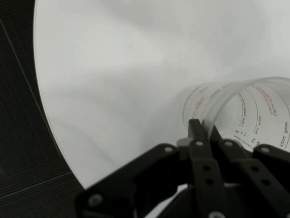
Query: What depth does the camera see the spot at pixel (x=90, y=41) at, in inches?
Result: Depth: 10.1in.
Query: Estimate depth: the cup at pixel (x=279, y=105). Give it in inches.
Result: Somewhere near 7.7in.
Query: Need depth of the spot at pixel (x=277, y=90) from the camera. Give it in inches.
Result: It's roughly 7.5in from the lens.
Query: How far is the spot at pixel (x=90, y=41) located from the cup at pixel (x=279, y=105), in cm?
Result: Around 20.9cm, point to point.
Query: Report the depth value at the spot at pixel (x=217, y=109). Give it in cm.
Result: I'd estimate 15.5cm.
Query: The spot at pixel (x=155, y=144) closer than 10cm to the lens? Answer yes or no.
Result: No.
